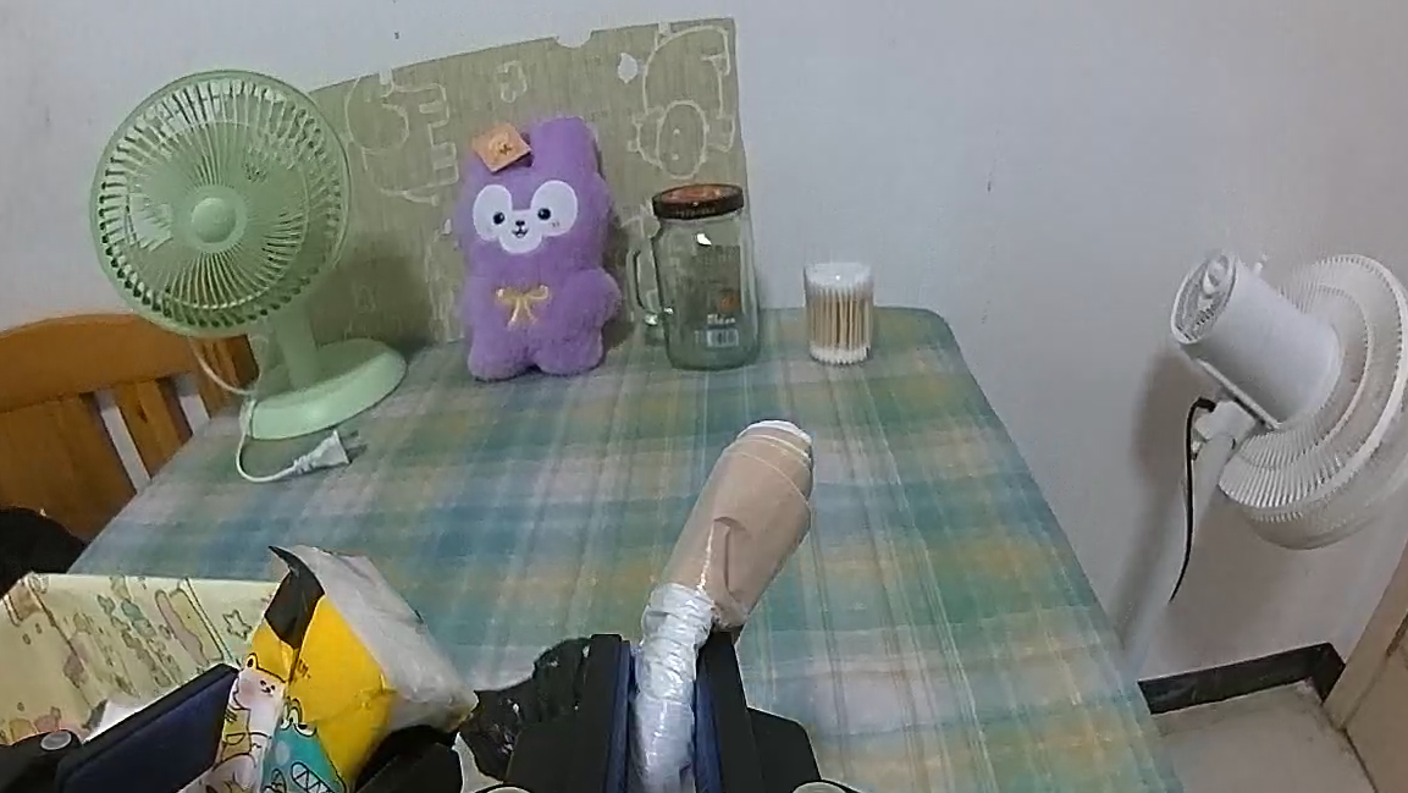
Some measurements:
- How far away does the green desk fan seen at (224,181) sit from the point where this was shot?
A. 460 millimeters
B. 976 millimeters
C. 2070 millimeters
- A
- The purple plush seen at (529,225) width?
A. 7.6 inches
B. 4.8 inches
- B
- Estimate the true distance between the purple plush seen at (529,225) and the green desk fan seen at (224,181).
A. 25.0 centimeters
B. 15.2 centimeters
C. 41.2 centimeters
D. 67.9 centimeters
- A
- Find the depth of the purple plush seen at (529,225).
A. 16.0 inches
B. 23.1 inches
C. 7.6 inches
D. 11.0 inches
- B
